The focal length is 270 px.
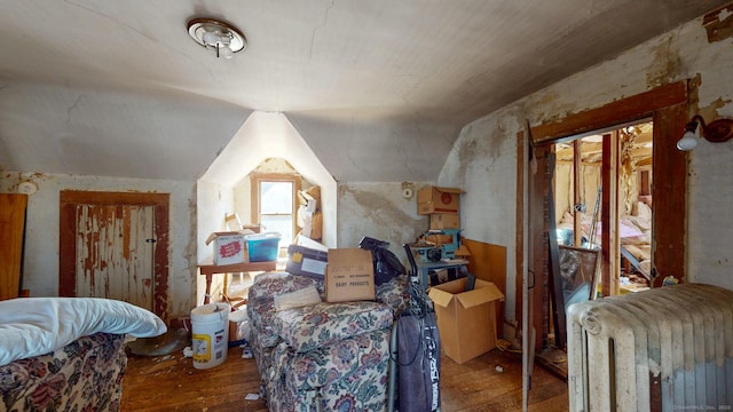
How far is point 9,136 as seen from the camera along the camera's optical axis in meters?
2.19

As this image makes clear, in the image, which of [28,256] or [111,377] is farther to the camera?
[28,256]

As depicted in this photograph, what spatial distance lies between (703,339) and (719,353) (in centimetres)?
13

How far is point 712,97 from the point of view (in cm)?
128

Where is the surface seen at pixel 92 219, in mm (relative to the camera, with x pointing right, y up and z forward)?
(-2583, -124, 2561)

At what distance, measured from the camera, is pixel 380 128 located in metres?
2.76

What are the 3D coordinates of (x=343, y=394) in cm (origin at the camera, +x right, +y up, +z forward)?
(-12, -95, 137)

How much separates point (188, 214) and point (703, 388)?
3682 mm

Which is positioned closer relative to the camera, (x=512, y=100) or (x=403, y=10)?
(x=403, y=10)

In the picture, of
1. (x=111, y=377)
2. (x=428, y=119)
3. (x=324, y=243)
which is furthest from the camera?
(x=324, y=243)

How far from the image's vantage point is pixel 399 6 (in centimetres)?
117

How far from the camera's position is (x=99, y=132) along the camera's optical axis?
2281 millimetres

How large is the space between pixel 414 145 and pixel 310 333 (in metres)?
2.24

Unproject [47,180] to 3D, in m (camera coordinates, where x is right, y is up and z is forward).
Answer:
(-2.89, 0.23, 2.46)

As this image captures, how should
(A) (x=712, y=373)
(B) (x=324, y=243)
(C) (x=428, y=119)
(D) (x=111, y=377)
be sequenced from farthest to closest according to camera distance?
(B) (x=324, y=243) → (C) (x=428, y=119) → (D) (x=111, y=377) → (A) (x=712, y=373)

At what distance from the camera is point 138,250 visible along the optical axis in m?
2.67

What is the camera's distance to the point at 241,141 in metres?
2.82

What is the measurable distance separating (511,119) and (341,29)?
179 cm

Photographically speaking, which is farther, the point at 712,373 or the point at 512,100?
the point at 512,100

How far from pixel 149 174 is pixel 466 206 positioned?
10.8 feet

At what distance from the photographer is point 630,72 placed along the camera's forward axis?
1.59 meters

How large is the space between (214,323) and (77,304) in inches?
44.9

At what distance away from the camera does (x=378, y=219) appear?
10.8 ft
